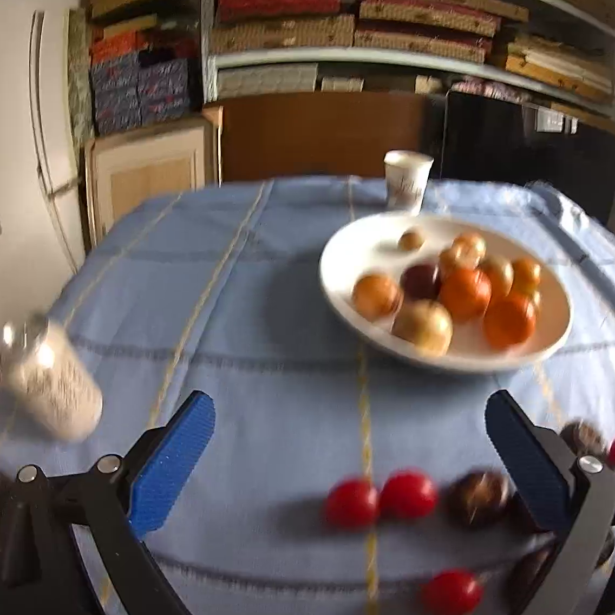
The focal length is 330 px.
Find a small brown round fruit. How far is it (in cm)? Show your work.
Location: (376, 295)
Edges: (353, 304), (399, 286)
Apparent size = sqrt((399 - 353)^2 + (304 - 286)^2) = 49 px
True size ≈ 4.1 cm
Distance from the camera = focal length * true size / apparent size = 330 * 4.1 / 49 = 27.6 cm
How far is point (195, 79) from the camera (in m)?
1.028
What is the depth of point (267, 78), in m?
1.050
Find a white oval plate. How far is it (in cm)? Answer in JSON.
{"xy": [361, 247], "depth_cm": 36.4}
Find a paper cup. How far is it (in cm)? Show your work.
Location: (406, 169)
Edges: (385, 177), (426, 185)
Apparent size = sqrt((426 - 385)^2 + (185 - 177)^2) = 42 px
True size ≈ 6.2 cm
Distance from the camera = focal length * true size / apparent size = 330 * 6.2 / 42 = 48.7 cm
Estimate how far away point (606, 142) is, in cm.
106.5
